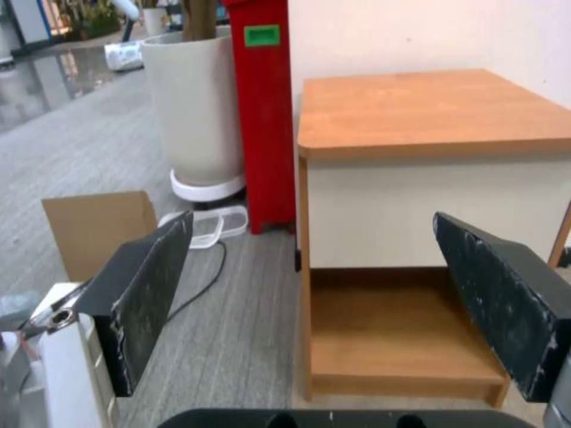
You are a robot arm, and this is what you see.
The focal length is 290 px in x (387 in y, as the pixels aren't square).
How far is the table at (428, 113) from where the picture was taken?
Around 446 millimetres.
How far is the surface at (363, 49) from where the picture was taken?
Around 660 millimetres.
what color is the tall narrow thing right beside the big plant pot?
bright red
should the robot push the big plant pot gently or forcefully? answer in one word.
gently
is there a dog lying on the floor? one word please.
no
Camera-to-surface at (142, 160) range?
Around 1593 millimetres.
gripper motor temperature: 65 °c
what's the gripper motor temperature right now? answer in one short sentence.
the gripper motor is at 65 °c.
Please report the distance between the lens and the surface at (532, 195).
Around 387 millimetres.
